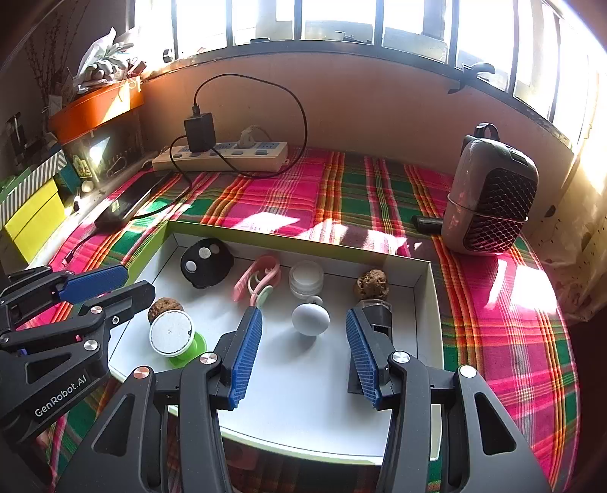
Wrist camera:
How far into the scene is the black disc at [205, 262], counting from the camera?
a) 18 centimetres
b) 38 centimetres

a)

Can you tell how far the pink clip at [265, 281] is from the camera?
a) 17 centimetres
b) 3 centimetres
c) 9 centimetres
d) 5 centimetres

a)

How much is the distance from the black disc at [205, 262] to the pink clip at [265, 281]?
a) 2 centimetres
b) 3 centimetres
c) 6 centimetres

c)

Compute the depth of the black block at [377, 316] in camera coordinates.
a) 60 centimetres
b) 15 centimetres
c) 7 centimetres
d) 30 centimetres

b)

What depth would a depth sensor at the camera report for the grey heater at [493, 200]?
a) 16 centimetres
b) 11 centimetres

a)

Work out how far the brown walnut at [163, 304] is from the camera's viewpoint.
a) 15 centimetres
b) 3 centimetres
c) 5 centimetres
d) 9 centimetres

a)

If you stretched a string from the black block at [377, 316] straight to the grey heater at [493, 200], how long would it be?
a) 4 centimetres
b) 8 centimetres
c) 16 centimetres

c)

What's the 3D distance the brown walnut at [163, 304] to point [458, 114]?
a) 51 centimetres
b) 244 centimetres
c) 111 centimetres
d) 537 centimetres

a)

